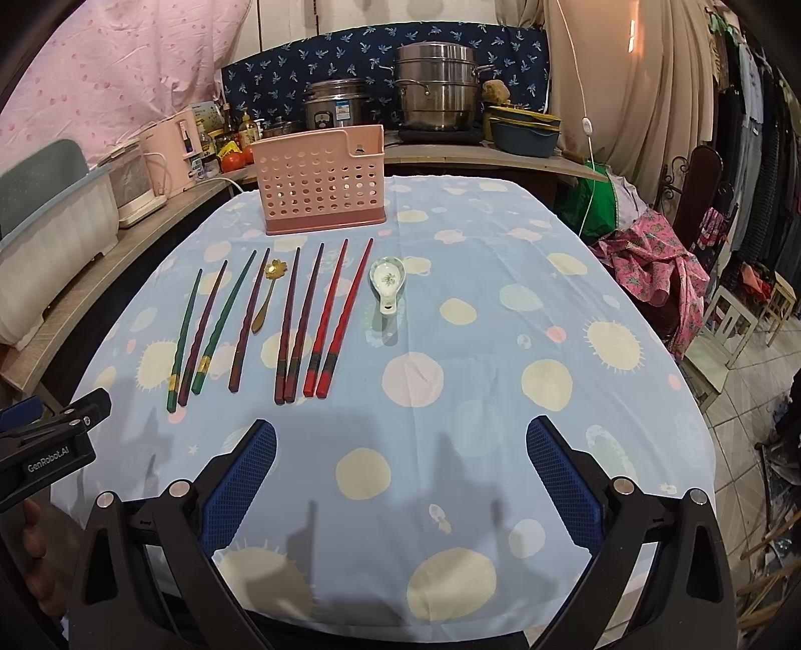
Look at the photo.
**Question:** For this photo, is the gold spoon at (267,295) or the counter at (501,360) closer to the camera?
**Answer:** I'd say the counter.

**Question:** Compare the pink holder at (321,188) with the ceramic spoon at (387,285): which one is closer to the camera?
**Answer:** The ceramic spoon sits closer.

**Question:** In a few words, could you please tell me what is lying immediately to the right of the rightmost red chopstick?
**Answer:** A white ceramic spoon.

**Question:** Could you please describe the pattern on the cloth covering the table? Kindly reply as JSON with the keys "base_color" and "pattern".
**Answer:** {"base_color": "light blue", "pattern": "scattered rounded spots, mostly cream and pale pink, some with spiky edges"}

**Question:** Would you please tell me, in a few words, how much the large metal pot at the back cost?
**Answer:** Can't tell from the photo.

